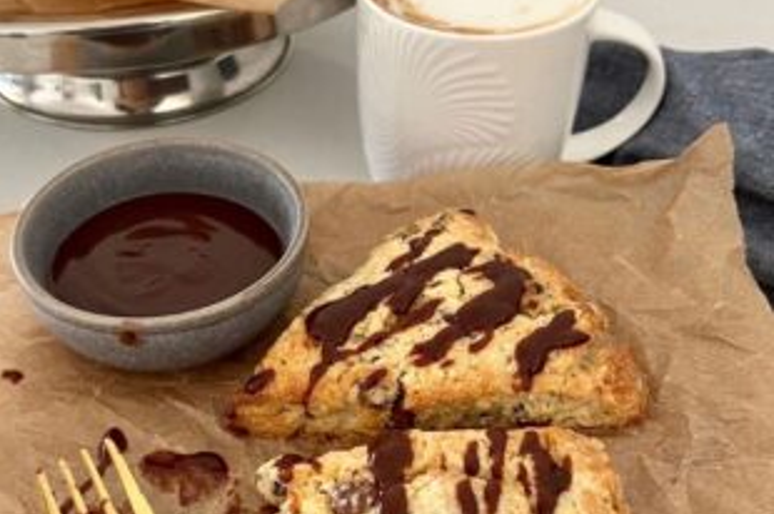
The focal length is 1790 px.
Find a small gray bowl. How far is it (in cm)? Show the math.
Pixel: (138, 183)
Edge pixels: (16, 275), (308, 223)
Size in the image = √((308 − 16)² + (275 − 223)²) = 297 px
Real size ≈ 9.3 cm
Depth = focal length × real size ÷ size in the image = 1790 × 9.3 ÷ 297 = 56.1 cm
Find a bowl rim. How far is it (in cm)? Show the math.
Pixel: (163, 318)
Edge pixels: (13, 265), (308, 218)
Size in the image = √((308 − 13)² + (265 − 218)²) = 299 px
Real size ≈ 8.9 cm
Depth = focal length × real size ÷ size in the image = 1790 × 8.9 ÷ 299 = 53.3 cm
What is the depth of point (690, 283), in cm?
57.2
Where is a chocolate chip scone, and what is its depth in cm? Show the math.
Pixel: (443, 345)
Edge pixels: (263, 360), (612, 335)
Size in the image = √((612 − 263)² + (360 − 335)²) = 350 px
Real size ≈ 10.5 cm
Depth = focal length × real size ÷ size in the image = 1790 × 10.5 ÷ 350 = 53.7 cm
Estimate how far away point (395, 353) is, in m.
0.533
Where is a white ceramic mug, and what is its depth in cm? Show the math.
Pixel: (488, 86)
Edge pixels: (360, 93), (662, 73)
Size in the image = √((662 − 360)² + (93 − 73)²) = 303 px
Real size ≈ 10.2 cm
Depth = focal length × real size ÷ size in the image = 1790 × 10.2 ÷ 303 = 60.3 cm
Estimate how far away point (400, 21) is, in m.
0.592
